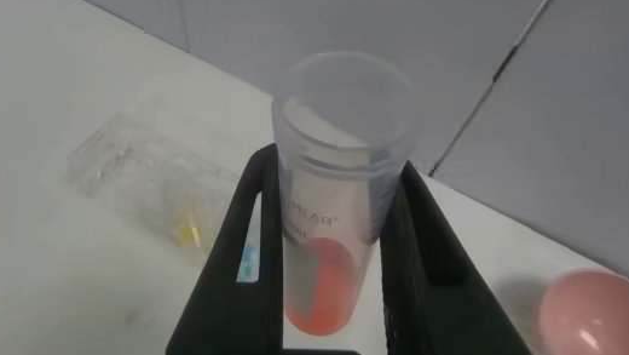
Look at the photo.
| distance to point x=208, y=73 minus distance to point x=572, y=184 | 6.2 inches |
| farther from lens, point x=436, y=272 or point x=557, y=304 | point x=557, y=304 |
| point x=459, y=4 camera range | 13.6 inches |
